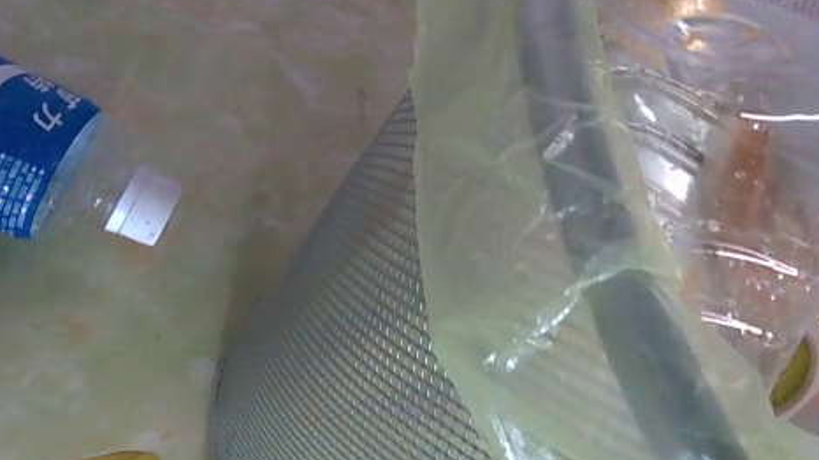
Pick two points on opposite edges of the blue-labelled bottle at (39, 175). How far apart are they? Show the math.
Physical size: about 6.1 cm
Endpoints: (11, 234), (78, 95)
Size in pixels = sqrt((78 - 11)^2 + (234 - 95)^2) = 154 px
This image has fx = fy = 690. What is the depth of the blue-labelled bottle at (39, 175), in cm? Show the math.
Depth = focal length * physical size / size in pixels = 690 * 6.1 / 154 = 27.3 cm
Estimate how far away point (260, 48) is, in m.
0.41
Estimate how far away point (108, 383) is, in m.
0.29
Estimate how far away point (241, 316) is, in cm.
34.1
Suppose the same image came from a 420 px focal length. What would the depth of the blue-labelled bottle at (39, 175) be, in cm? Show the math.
Depth = focal length * physical size / size in pixels = 420 * 6.1 / 154 = 16.6 cm
